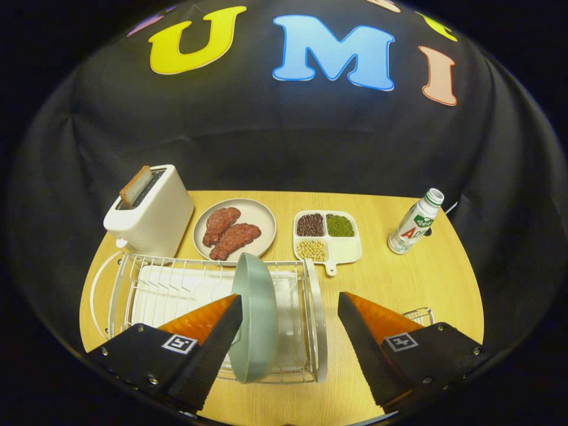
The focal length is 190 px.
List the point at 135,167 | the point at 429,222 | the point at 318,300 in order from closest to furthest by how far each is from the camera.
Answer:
the point at 318,300
the point at 429,222
the point at 135,167

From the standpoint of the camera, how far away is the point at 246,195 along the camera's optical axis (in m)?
0.564

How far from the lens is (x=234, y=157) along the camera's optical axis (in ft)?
1.888

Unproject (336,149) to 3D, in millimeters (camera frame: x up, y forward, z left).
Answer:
(227, 562, -163)

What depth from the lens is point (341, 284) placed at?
354mm

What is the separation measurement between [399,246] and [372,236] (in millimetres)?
82

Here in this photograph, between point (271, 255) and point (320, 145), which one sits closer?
point (271, 255)

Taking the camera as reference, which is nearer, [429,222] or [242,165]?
[429,222]

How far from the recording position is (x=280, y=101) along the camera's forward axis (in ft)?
1.461

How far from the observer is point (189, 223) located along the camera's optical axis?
47.4 cm

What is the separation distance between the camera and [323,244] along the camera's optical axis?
41.7cm

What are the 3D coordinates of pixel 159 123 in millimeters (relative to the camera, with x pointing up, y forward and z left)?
(322, 449, 391)

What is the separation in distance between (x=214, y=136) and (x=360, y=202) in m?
0.493

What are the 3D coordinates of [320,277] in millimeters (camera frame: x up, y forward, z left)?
(-150, 366, -73)

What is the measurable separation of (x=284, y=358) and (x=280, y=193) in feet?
1.575

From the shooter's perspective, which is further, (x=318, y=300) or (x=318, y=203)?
(x=318, y=203)

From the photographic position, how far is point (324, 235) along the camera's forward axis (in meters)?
0.434

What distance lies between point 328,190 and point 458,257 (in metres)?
0.516

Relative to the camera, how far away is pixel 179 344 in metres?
0.060

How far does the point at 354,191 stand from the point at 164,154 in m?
0.691

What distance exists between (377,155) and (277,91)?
393 mm

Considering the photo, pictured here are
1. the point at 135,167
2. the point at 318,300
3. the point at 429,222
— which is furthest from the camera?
the point at 135,167

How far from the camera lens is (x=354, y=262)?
393mm
